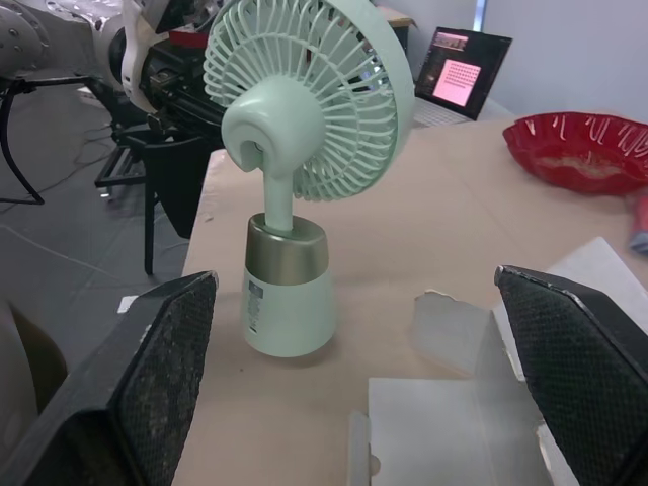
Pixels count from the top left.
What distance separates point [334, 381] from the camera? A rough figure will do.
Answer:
Maybe 13in.
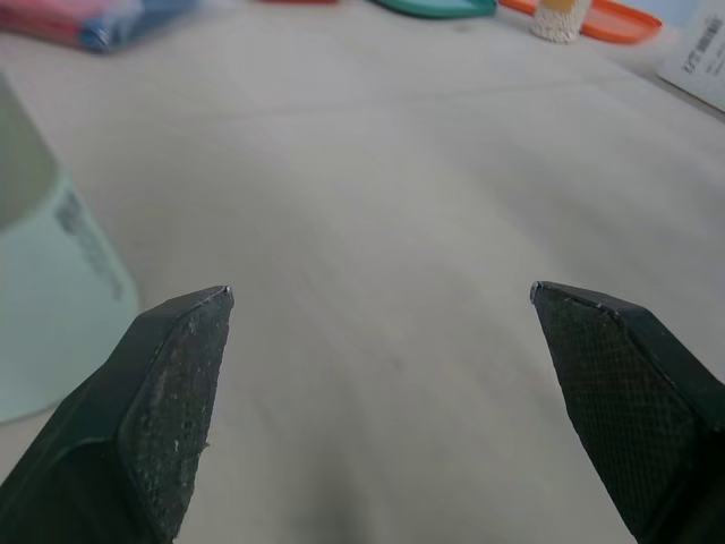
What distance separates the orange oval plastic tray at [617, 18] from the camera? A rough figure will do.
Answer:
Maybe 22in.
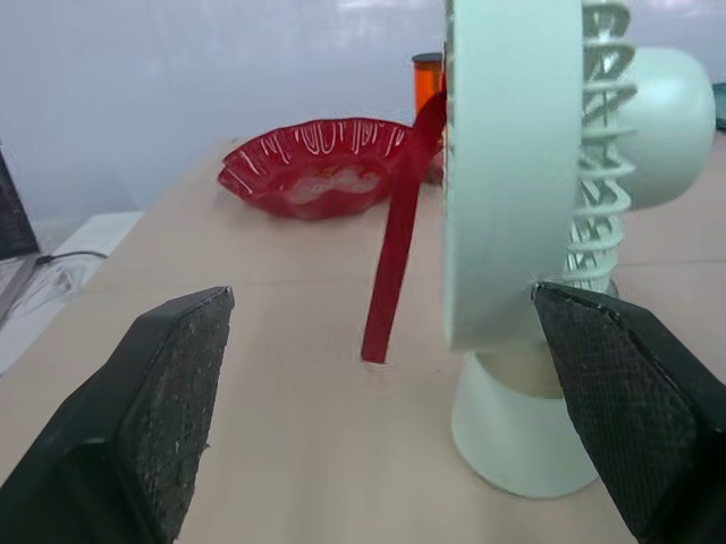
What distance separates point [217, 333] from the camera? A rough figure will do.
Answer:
Maybe 4in.
